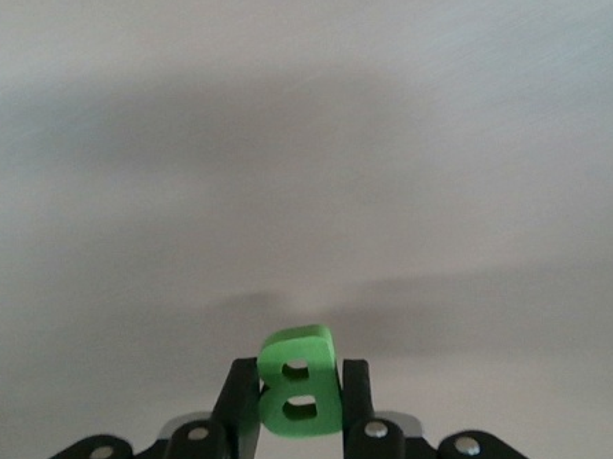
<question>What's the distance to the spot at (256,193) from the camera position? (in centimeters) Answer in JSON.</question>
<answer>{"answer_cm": 18.9}</answer>
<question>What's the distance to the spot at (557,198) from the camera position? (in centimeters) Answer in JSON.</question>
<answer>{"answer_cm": 18.2}</answer>
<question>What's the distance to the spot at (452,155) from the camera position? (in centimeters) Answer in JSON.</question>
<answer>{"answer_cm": 18.1}</answer>
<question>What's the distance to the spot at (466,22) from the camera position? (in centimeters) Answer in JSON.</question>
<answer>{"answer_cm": 16.9}</answer>
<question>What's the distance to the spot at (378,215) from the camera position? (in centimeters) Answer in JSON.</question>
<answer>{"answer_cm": 18.8}</answer>
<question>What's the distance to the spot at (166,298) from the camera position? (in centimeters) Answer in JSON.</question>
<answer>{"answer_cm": 20.1}</answer>
